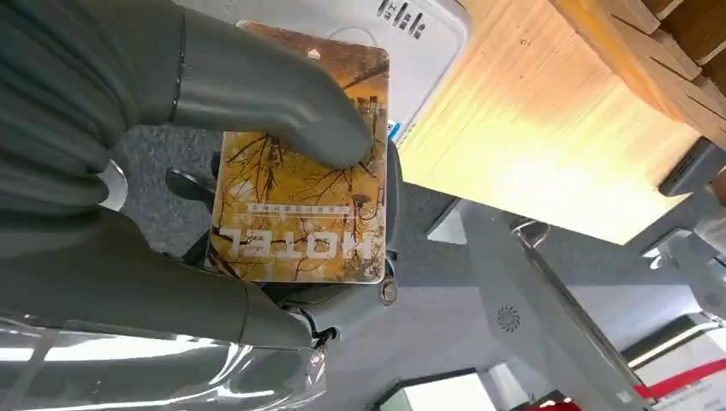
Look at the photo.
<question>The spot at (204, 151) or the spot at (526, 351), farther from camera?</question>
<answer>The more distant is the spot at (526, 351).</answer>
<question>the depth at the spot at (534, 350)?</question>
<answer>The camera is 1.24 m from the spot at (534, 350).</answer>
